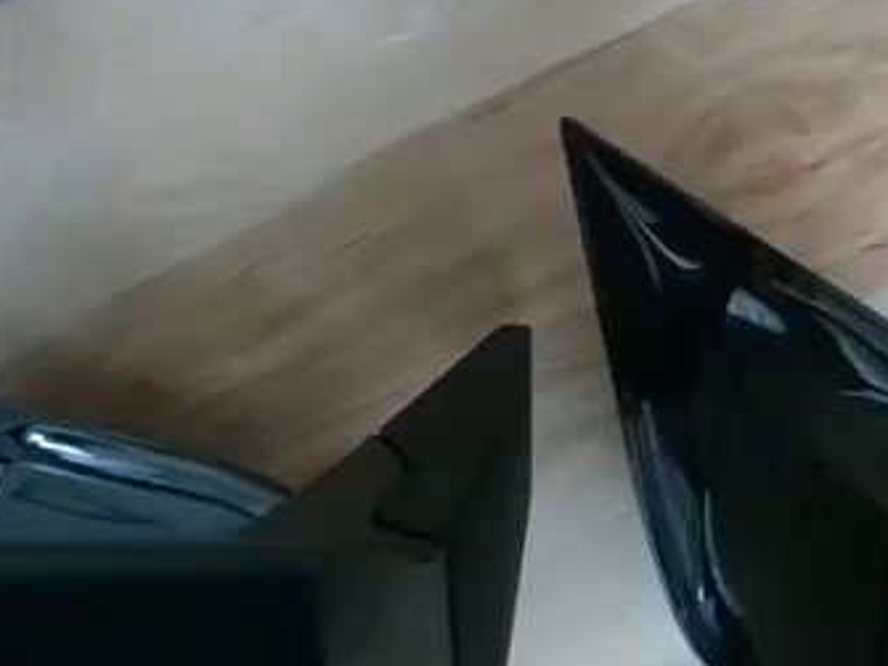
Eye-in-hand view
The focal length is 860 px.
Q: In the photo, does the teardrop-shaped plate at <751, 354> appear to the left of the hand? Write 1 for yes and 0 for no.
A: 0
